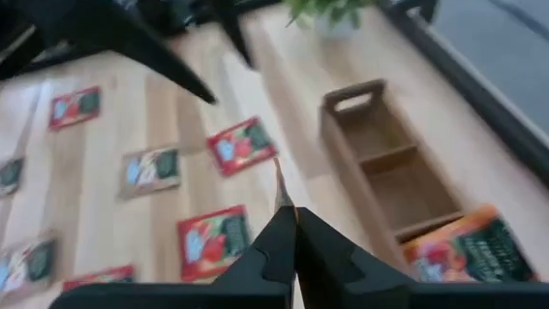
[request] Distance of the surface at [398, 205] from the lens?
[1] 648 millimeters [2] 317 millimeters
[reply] 2
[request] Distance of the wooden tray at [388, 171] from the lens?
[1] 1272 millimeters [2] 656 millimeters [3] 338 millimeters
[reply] 3
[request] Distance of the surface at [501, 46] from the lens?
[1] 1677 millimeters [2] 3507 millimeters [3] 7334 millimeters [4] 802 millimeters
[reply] 1
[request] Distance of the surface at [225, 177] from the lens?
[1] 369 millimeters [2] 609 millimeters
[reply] 1
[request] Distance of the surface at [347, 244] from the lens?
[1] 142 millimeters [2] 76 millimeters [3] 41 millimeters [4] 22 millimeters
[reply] 2
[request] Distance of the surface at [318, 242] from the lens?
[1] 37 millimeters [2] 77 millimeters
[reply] 2
